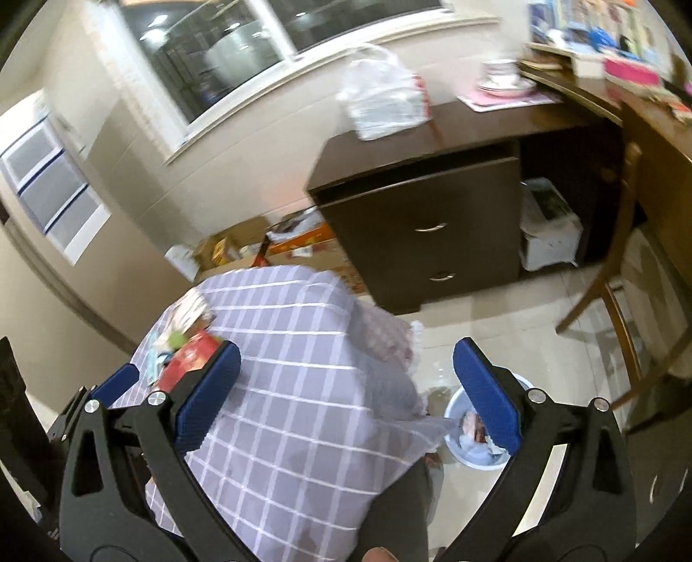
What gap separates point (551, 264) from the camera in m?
0.885

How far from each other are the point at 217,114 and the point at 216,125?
0.396 ft

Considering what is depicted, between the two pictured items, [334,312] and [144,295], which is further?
[144,295]

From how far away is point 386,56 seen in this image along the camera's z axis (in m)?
0.664

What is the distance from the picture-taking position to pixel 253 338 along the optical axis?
0.325 metres

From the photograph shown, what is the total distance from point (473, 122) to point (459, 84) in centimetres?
30.4

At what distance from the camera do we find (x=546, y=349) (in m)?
0.709

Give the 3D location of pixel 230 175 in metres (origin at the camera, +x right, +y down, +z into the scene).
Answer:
(-0.574, -0.448, 1.168)

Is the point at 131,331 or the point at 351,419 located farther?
the point at 131,331

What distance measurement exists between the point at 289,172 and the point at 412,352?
3.040 ft

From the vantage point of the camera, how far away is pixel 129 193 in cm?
126.7

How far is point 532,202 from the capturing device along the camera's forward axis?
0.830 meters

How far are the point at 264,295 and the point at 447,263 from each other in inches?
26.28

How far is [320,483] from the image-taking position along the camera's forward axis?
0.569ft

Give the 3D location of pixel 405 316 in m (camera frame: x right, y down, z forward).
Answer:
(0.238, 0.207, 1.076)

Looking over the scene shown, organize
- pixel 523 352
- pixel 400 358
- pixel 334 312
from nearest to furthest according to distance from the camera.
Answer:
1. pixel 334 312
2. pixel 400 358
3. pixel 523 352

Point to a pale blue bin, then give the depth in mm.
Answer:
(463, 441), 624 mm

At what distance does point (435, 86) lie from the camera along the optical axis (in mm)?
781
